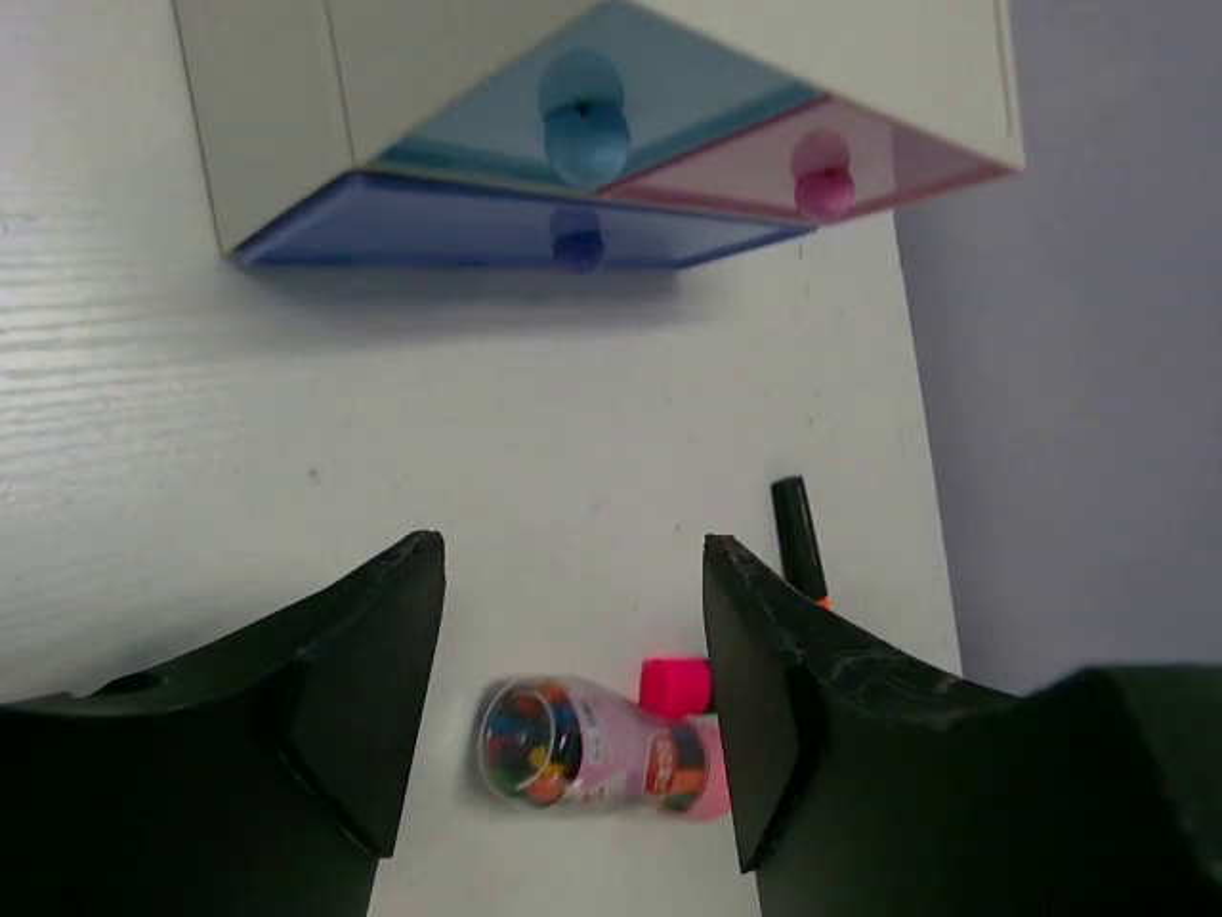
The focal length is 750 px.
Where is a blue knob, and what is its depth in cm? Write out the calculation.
Pixel: (587, 138)
Endpoints: (545, 145), (629, 145)
Apparent size = 629 - 545 = 84 px
Real size ≈ 1.9 cm
Distance = focal length · real size / apparent size = 750 · 1.9 / 84 = 17.0 cm
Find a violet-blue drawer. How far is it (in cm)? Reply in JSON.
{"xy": [379, 220], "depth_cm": 20.7}
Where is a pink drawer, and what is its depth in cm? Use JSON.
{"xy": [829, 161], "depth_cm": 22.8}
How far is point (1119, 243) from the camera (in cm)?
54.5
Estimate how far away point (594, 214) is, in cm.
24.6
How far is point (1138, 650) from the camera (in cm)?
59.4
